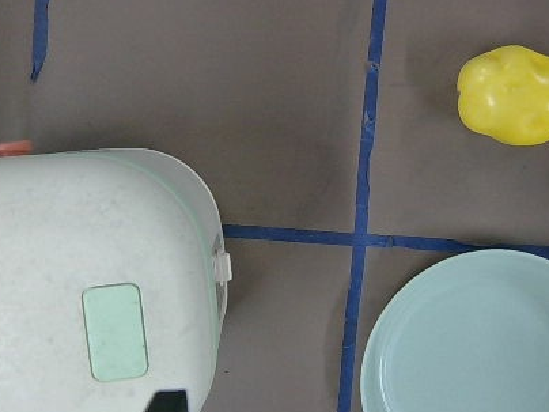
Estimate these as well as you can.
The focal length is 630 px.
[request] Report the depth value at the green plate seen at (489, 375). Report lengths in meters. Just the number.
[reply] 0.487
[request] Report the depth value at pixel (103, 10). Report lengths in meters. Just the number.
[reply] 0.464
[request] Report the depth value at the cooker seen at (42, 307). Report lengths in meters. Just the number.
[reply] 0.304
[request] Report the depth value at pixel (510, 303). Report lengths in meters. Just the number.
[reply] 0.478
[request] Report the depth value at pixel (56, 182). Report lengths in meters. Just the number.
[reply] 0.302
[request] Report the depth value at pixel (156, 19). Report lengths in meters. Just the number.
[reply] 0.464
